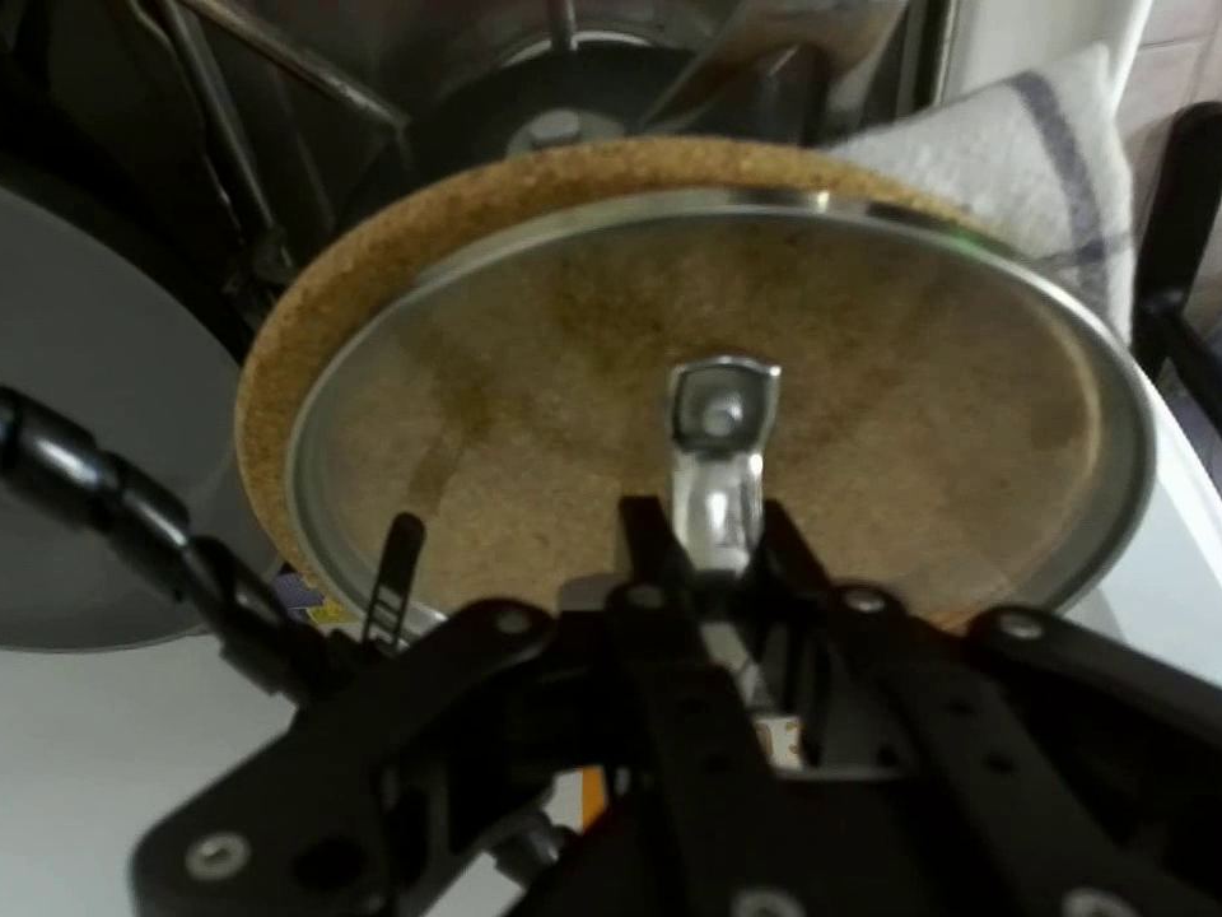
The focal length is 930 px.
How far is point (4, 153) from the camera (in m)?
0.219
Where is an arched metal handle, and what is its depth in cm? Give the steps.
Pixel: (724, 415)
Endpoints: (701, 574), (728, 356)
Apparent span = sqrt((728 - 701)^2 + (574 - 356)^2) = 220 px
Real span ≈ 3.6 cm
Distance from the camera = focal length * real span / apparent span = 930 * 3.6 / 220 = 15.2 cm
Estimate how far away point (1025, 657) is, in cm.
11.4
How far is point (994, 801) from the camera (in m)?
0.081
